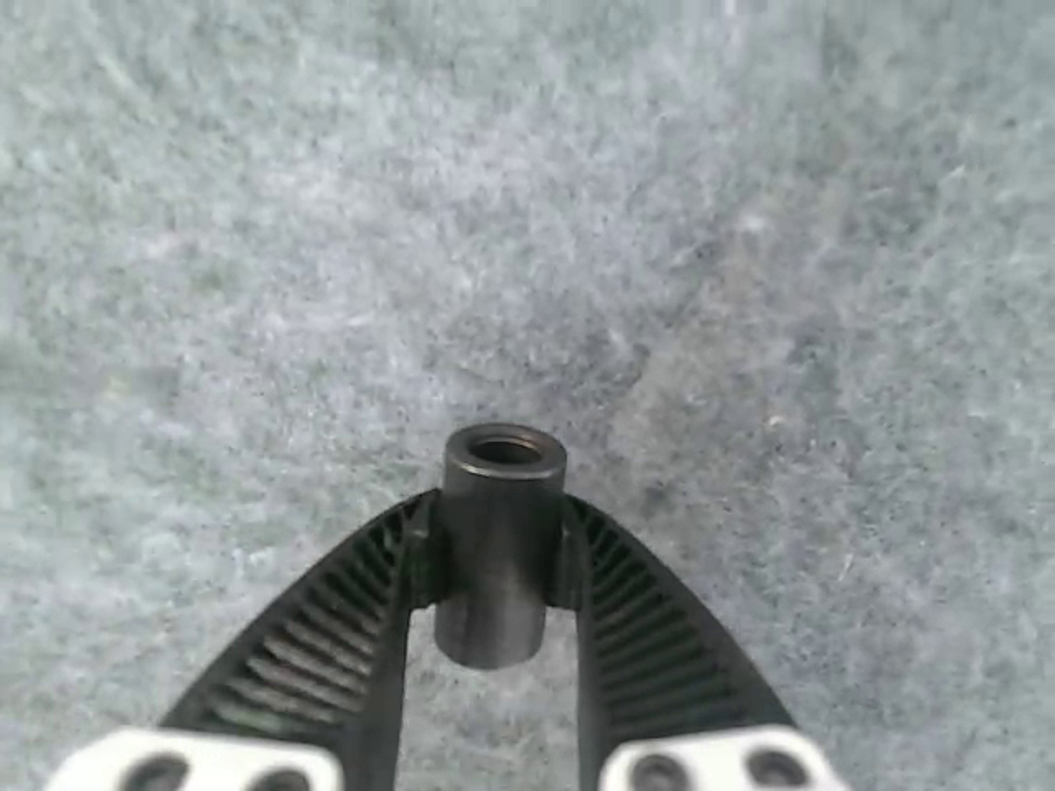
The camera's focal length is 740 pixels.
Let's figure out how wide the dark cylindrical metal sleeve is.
1.7 centimetres.
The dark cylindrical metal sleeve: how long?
3.9 centimetres.
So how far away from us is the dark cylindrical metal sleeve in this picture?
10.9 centimetres.
